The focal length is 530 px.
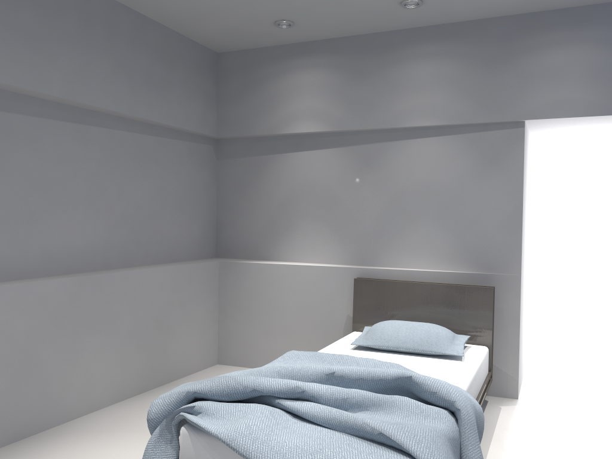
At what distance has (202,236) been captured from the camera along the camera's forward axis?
4738mm

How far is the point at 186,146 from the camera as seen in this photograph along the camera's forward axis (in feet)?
14.8

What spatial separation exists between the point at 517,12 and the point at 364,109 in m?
1.27

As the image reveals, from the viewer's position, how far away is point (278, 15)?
3831 mm

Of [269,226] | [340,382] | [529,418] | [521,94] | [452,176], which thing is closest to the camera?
[340,382]

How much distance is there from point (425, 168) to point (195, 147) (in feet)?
6.49

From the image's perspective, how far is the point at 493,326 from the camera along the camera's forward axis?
12.2ft

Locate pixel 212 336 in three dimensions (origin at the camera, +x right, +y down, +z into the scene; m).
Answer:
(-0.80, 0.91, 4.54)

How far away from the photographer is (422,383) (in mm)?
2341

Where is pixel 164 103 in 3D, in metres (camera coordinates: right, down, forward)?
(-1.09, -0.98, 4.09)

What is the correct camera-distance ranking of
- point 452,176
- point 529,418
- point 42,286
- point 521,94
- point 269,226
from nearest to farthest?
point 42,286, point 529,418, point 521,94, point 452,176, point 269,226

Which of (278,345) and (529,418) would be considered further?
(278,345)

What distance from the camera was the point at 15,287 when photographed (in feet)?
9.77

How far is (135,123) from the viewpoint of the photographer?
397 centimetres

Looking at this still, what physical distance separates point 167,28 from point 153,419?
3007mm

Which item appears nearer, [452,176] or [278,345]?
[452,176]

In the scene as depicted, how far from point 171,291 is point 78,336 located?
86cm

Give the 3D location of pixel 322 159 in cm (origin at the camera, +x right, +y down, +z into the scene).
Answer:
(14, -59, 445)

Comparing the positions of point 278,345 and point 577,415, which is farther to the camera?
point 278,345

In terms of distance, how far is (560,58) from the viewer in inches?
143

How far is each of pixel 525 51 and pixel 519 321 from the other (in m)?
1.92

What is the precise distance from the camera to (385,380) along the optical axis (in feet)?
7.95

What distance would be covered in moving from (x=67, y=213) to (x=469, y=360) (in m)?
2.72
